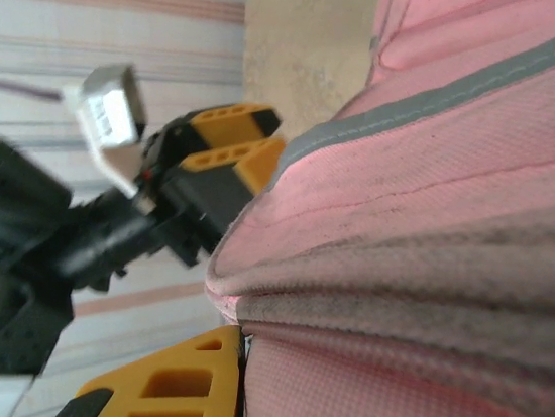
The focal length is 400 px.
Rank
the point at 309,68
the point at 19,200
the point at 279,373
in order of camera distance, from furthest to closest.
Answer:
the point at 309,68, the point at 19,200, the point at 279,373

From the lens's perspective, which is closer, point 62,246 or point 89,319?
point 62,246

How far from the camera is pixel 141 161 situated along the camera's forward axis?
23.2 centimetres

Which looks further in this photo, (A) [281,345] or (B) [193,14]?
(B) [193,14]

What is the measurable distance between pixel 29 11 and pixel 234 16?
1.032 feet

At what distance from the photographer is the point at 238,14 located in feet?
2.219

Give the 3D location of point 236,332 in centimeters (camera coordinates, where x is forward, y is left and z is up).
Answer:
(8.4, 0.9, -2.6)

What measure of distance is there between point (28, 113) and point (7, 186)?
1.423ft

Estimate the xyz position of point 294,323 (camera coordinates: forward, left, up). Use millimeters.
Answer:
(72, -3, -21)

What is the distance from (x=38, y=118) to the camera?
580 millimetres

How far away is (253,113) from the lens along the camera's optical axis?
0.290 metres

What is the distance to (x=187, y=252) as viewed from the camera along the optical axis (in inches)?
9.13

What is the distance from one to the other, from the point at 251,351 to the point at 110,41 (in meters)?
0.647

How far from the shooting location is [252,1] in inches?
23.61

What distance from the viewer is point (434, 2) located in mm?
250

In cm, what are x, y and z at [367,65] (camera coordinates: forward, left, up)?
(40.3, -9.2, 14.7)

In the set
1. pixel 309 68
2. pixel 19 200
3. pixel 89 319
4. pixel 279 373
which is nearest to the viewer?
pixel 279 373

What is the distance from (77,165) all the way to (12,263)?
1.437ft

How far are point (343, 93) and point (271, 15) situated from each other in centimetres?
20.1

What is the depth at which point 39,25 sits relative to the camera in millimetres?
546

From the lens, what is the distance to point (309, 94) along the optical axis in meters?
0.496

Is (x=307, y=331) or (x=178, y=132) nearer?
(x=307, y=331)

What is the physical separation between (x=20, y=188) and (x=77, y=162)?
43.7 cm
